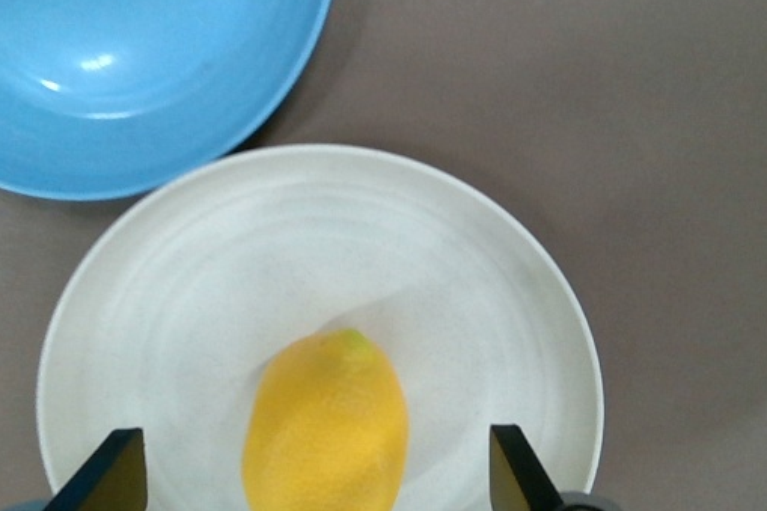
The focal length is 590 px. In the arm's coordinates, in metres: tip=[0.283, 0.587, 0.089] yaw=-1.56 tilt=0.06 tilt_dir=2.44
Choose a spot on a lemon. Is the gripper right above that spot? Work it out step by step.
Lemon: pixel (324, 455)
Going straight down, the gripper lands at: (328, 377)
Offset right in the picture ≈ 0.000 m
Offset up in the picture ≈ -0.022 m
Picture right, in the arm's axes = (cos(yaw), sin(yaw)) = (cos(-1.56), sin(-1.56)) = (0.011, -1.000)
Picture up, in the arm's axes = (-sin(yaw), cos(yaw)) = (1.000, 0.011)
Move = offset right * picture right + offset up * picture up = 0.000 * (0.011, -1.000) + (-0.022) * (1.000, 0.011) = (-0.022, 0.000) m
Target = tip + move = (0.283, 0.587) + (-0.022, 0.000) = (0.261, 0.587) m
Length of the move = sqrt((-0.022)^2 + 0.000^2) = 0.022 m
Lined up (within 0.02 m)? 0.022 >= 0.02, so no
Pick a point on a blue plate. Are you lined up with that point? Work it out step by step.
Blue plate: pixel (89, 24)
Going straight down, the gripper lands at: (328, 377)
Offset right in the picture ≈ -0.095 m
Offset up in the picture ≈ 0.127 m
Picture right, in the arm's axes = (cos(yaw), sin(yaw)) = (cos(-1.56), sin(-1.56)) = (0.011, -1.000)
Picture up, in the arm's axes = (-sin(yaw), cos(yaw)) = (1.000, 0.011)
Move = offset right * picture right + offset up * picture up = -0.095 * (0.011, -1.000) + 0.127 * (1.000, 0.011) = (0.126, 0.096) m
Target = tip + move = (0.283, 0.587) + (0.126, 0.096) = (0.409, 0.683) m
Length of the move = sqrt(0.126^2 + 0.096^2) = 0.158 m
Lined up (within 0.02 m)? 0.158 >= 0.02, so no
